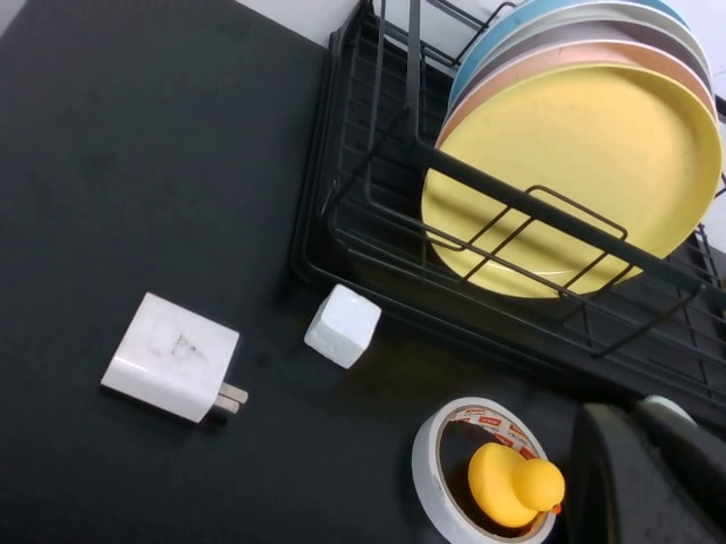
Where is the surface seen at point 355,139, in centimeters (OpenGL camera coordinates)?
(-0.3, 11.7, -56.0)

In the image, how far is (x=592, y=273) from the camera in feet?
1.675

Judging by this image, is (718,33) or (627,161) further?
(718,33)

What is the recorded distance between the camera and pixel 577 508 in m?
0.107

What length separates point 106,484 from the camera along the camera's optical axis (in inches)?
12.85

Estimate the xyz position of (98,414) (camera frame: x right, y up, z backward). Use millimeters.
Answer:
(-130, -66, -344)

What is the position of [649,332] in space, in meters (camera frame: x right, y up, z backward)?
(0.255, -0.044, -0.606)

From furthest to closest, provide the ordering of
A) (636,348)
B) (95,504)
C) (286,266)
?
1. (636,348)
2. (286,266)
3. (95,504)

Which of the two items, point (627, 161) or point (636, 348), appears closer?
point (627, 161)

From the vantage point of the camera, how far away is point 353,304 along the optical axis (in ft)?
1.423

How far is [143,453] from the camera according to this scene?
34.3 centimetres

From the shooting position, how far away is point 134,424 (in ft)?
1.148

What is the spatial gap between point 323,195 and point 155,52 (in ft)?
0.594

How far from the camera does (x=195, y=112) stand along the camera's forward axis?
20.29 inches

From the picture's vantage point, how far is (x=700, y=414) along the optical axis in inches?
22.45

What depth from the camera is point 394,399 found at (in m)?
0.440

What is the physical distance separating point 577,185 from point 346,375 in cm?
21.5

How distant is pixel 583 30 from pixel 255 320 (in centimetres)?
28.0

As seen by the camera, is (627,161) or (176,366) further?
(627,161)

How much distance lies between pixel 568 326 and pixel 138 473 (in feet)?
1.162

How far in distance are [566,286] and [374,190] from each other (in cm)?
16.3

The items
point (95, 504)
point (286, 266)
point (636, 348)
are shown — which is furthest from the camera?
point (636, 348)

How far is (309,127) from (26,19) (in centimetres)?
21.8
